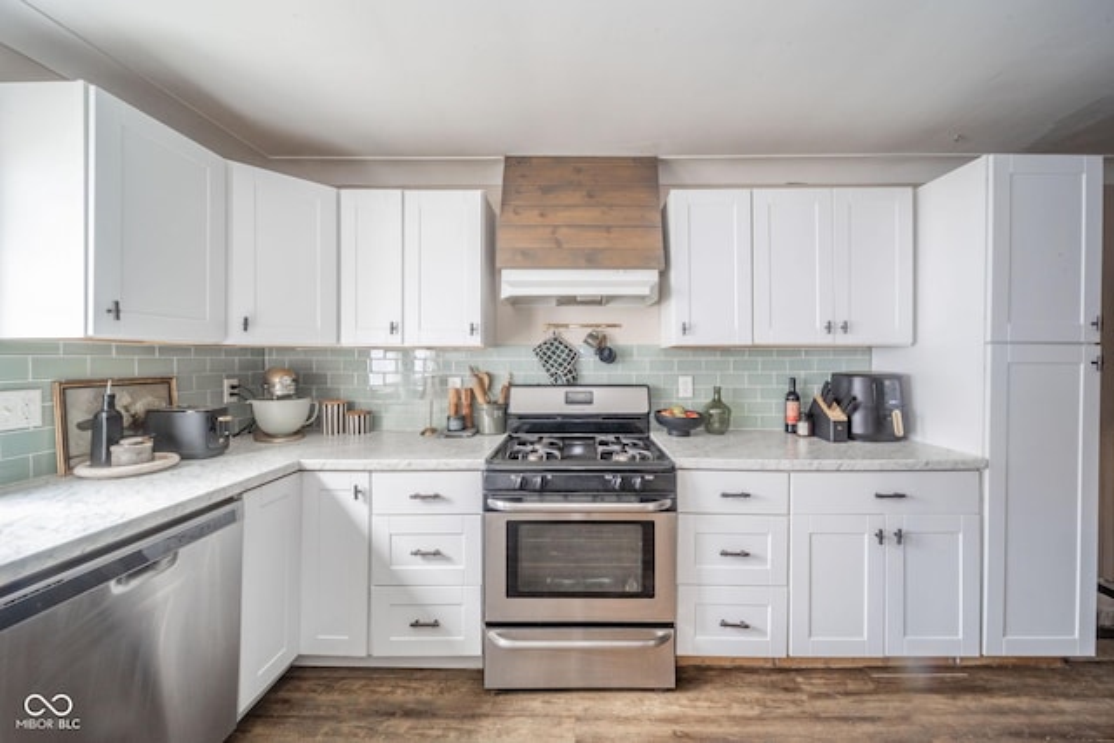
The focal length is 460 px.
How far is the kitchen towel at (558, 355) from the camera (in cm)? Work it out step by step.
Edges: (555, 332), (555, 384)
Physical span ≈ 29.6 cm
Span in the image = 384 − 332 = 52 px
Depth = focal length × physical span ÷ span in the image = 460 × 29.6 ÷ 52 = 261.8 cm
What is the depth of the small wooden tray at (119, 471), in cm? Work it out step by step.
Edges: (72, 474), (180, 460)
Physical span ≈ 37.8 cm
Span in the image = √((180 − 72)² + (474 − 460)²) = 109 px
Depth = focal length × physical span ÷ span in the image = 460 × 37.8 ÷ 109 = 159.5 cm
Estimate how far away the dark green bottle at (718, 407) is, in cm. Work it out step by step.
Edges: (719, 386), (715, 434)
Physical span ≈ 26.2 cm
Span in the image = √((719 − 715)² + (434 − 386)²) = 48 px
Depth = focal length × physical span ÷ span in the image = 460 × 26.2 ÷ 48 = 251.1 cm
